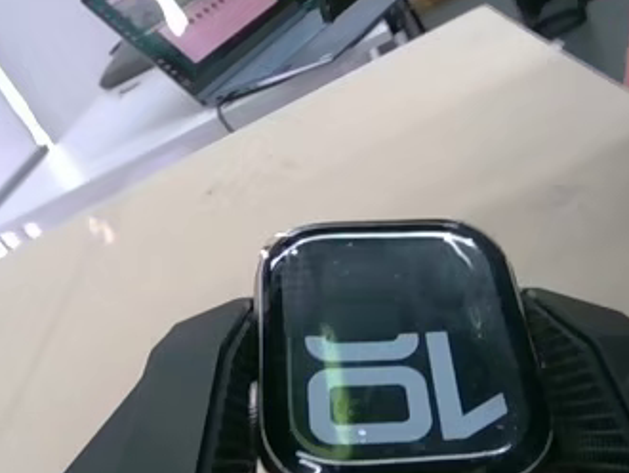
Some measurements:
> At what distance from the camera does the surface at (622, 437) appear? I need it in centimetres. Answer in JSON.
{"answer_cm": 6.7}
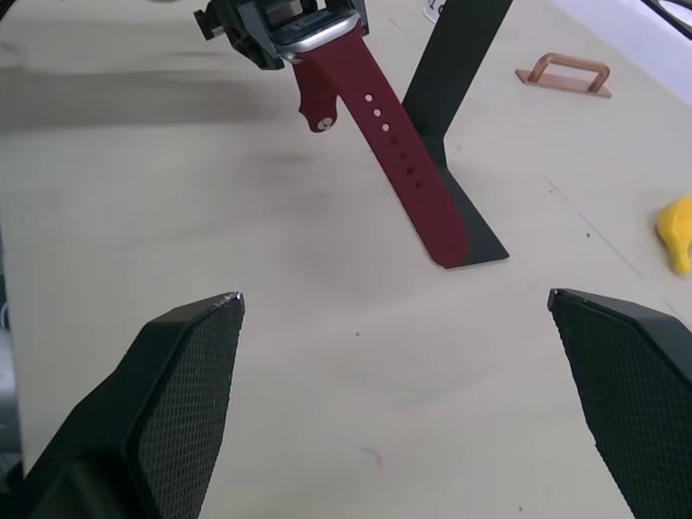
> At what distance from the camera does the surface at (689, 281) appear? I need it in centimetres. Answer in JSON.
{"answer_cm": 36.9}
